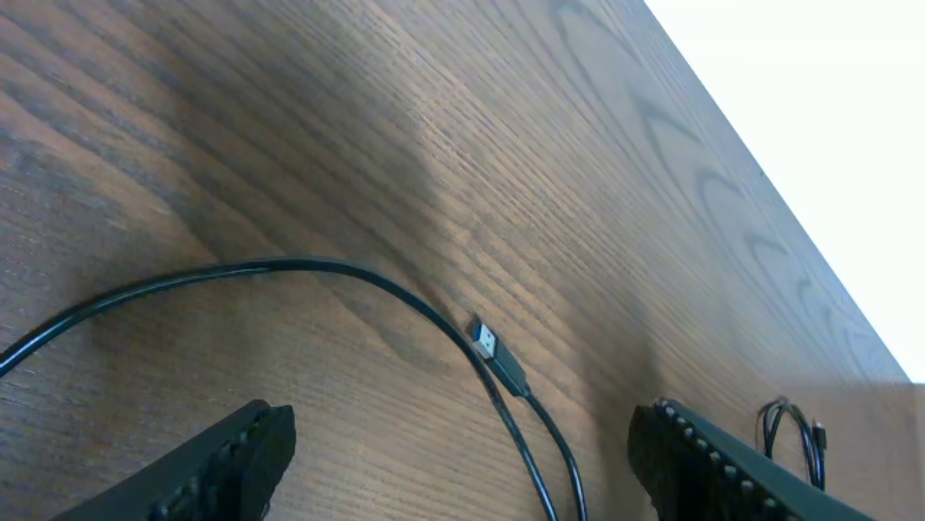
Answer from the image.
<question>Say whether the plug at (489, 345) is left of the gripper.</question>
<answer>Nope.</answer>
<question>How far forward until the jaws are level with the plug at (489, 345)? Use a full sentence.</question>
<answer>To be level with the plug at (489, 345), the gripper must still advance 10.9cm.</answer>
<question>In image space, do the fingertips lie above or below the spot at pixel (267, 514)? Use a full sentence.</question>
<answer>In the image, the fingertips are above the spot at pixel (267, 514).</answer>
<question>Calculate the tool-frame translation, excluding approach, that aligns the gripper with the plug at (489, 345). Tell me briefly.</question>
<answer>Move 1.1cm right and 5.9cm down.</answer>
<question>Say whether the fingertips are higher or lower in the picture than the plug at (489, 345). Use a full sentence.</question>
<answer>In the picture, the fingertips appear lower than the plug at (489, 345).</answer>
